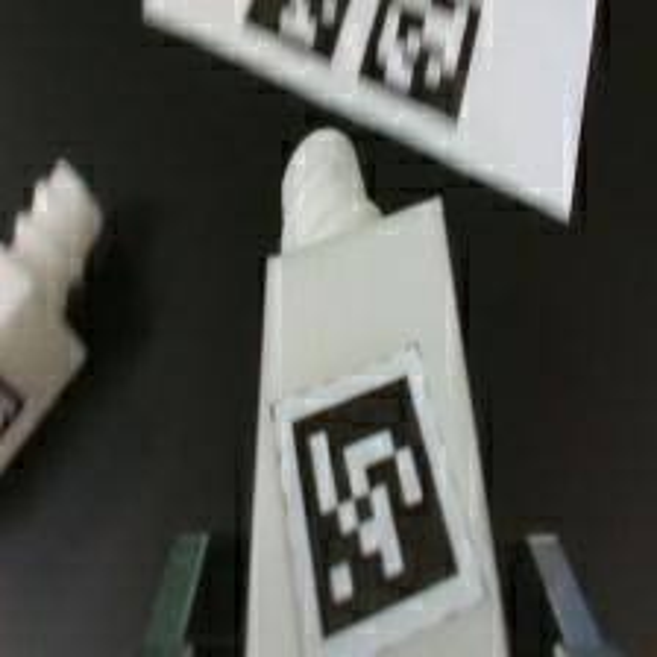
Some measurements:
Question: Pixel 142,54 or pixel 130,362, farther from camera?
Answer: pixel 142,54

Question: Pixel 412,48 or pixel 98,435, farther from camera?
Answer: pixel 412,48

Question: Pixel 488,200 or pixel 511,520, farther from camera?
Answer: pixel 488,200

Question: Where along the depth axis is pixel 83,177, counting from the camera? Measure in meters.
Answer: about 0.210m

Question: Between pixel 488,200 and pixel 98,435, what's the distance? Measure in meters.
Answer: about 0.166m

